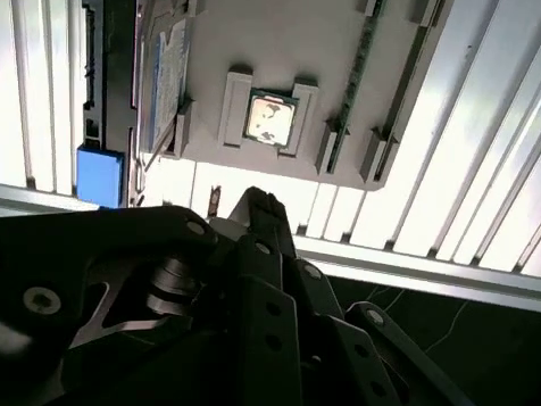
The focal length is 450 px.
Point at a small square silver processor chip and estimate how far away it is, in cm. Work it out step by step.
Location: (271, 114)
Endpoints: (265, 142), (274, 97)
Size in the image = √((274 − 265)² + (142 − 97)²) = 46 px
Actual size ≈ 3.3 cm
Distance from the camera = focal length × actual size / size in the image = 450 × 3.3 / 46 = 32.3 cm
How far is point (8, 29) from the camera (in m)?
0.324
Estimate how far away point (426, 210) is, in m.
0.379
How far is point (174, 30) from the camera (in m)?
0.246
